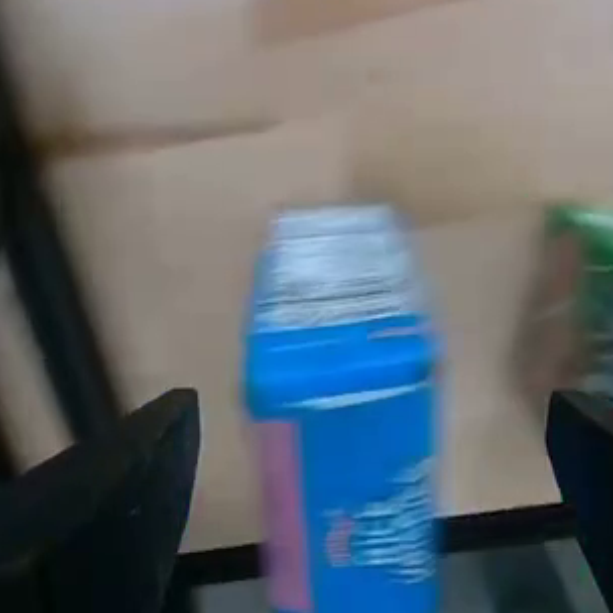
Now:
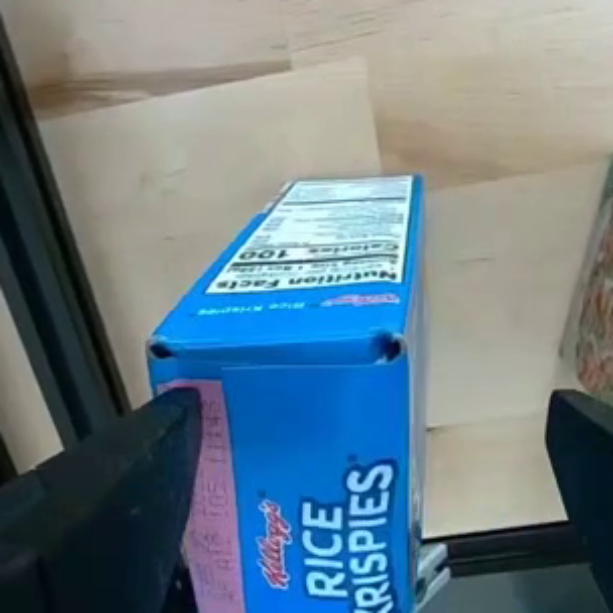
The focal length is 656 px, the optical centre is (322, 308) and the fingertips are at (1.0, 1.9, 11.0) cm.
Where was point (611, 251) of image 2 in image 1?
[546, 289]
